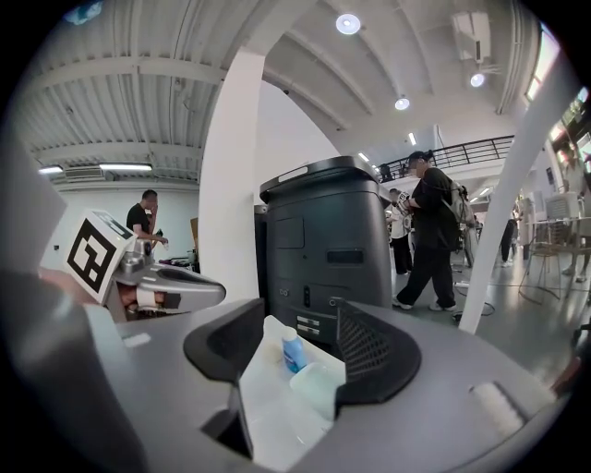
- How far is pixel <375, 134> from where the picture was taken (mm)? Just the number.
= 4441
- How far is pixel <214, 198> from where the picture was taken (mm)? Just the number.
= 515
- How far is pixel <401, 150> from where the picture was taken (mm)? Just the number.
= 4270
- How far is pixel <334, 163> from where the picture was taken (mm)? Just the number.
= 403
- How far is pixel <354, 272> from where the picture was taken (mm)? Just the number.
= 424
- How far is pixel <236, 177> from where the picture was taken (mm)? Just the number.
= 583
